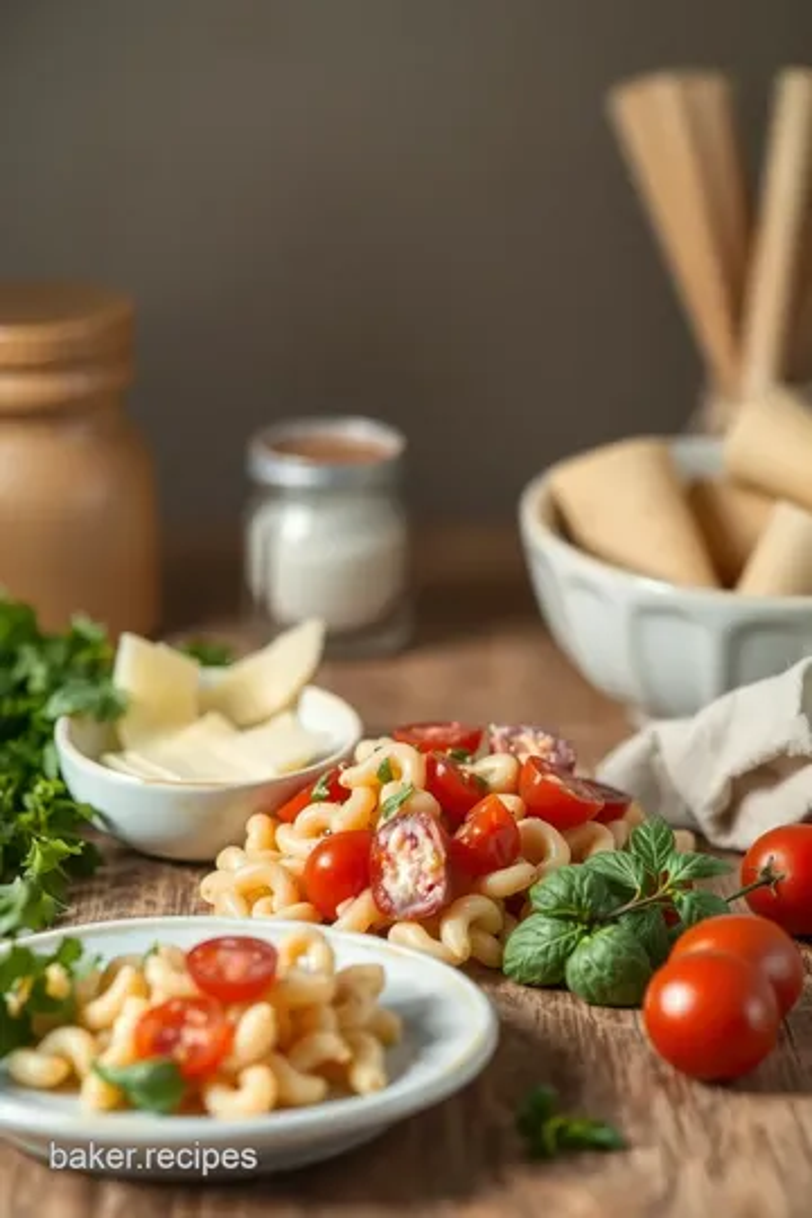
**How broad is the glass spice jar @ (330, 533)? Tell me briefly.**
Just about 0.07 m.

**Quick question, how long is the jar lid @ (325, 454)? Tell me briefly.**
0.07 m or so.

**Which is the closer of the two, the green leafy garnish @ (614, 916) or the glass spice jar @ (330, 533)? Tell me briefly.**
The nearer one is the green leafy garnish.

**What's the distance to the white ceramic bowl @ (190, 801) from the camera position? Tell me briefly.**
Its depth is about 1.35 m.

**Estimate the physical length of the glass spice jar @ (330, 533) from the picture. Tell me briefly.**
Estimated 0.11 m.

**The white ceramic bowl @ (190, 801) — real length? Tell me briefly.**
I make the white ceramic bowl @ (190, 801) about 0.11 m.

